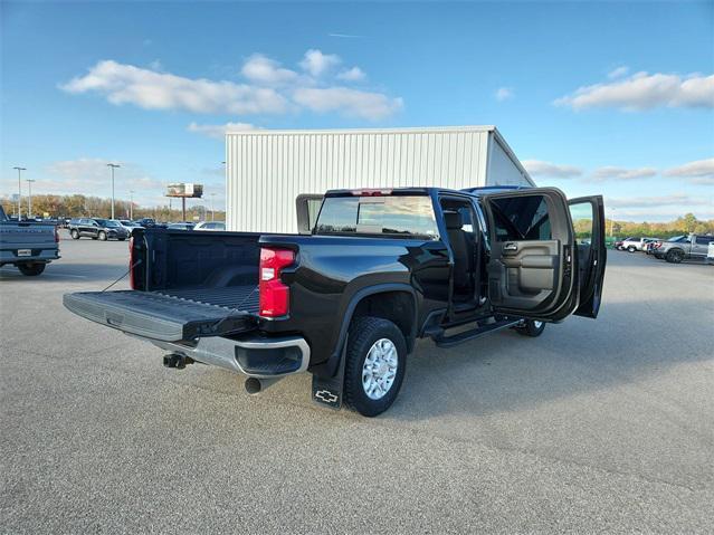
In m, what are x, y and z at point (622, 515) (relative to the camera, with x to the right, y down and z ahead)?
(1.53, 1.43, 2.58)

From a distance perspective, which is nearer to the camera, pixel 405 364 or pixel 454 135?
pixel 405 364

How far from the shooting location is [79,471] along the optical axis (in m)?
2.82

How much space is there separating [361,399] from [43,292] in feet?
29.7

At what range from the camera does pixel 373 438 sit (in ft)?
11.1

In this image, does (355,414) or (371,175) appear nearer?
(355,414)

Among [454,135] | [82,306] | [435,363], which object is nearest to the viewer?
[82,306]

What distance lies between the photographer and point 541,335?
7121 mm

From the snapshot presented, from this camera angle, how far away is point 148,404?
388cm

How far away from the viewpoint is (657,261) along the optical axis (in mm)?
28942

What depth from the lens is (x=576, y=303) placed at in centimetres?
491

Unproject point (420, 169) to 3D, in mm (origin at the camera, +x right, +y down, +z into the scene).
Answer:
(2330, -3599, 16386)

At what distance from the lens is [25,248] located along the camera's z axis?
36.2 feet

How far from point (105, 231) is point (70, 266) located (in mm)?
22423

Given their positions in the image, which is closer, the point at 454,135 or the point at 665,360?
the point at 665,360

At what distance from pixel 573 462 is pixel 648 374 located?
2878 millimetres

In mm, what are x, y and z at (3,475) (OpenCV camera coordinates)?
(-2161, 1271, 2747)

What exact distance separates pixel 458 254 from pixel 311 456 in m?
3.05

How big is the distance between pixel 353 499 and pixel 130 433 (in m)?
1.82

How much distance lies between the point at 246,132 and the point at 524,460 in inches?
718

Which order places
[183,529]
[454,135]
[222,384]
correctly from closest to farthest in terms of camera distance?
1. [183,529]
2. [222,384]
3. [454,135]

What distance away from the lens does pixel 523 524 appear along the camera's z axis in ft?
8.10

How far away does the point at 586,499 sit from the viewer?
271 cm
